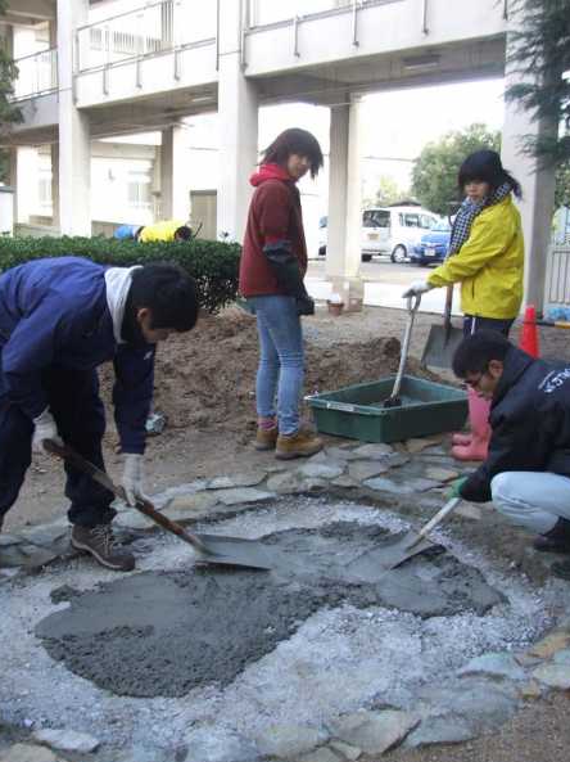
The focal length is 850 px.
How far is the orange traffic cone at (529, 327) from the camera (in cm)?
541.0
